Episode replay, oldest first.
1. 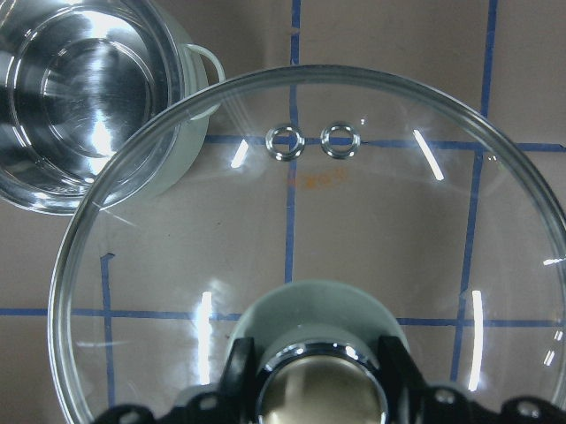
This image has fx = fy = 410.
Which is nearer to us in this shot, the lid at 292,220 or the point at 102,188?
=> The point at 102,188
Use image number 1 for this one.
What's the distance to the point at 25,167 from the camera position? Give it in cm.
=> Approx. 44.0cm
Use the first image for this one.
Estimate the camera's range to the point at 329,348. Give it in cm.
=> Approx. 12.1cm
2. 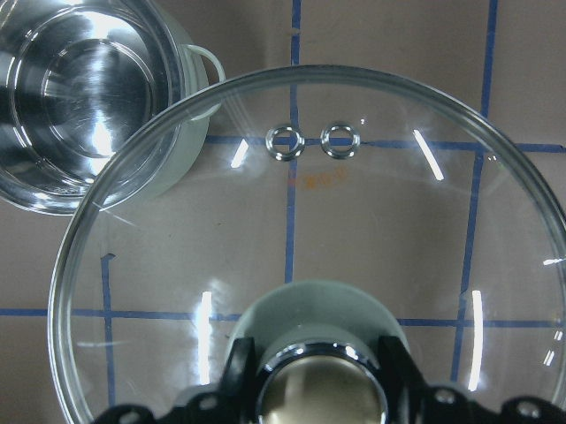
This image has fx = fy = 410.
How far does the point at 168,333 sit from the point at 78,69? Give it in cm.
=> Approx. 34.9cm
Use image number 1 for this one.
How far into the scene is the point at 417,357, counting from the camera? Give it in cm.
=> Approx. 55.8cm
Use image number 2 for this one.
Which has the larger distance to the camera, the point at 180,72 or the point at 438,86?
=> The point at 438,86
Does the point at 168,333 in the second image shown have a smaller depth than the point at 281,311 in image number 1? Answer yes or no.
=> No
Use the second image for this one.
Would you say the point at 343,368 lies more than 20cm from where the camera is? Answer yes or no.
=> No
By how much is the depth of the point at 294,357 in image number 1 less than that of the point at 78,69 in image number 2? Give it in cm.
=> 34.0cm
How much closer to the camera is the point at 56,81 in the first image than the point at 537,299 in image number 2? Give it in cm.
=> 7.6cm
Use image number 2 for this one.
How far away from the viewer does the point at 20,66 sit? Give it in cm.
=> Approx. 44.5cm
